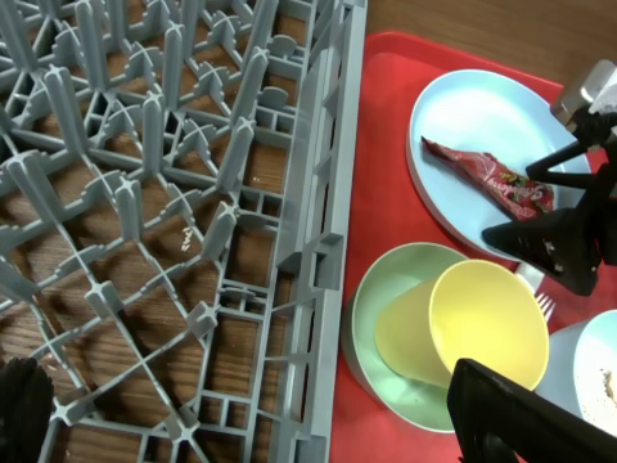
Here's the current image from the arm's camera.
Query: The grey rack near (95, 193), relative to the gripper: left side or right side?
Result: left
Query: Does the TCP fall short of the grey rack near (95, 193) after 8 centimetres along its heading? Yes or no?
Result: yes
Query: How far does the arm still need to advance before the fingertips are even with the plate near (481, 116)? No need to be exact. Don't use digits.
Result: thirty-three centimetres
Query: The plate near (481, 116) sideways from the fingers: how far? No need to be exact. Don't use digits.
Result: twenty-two centimetres right
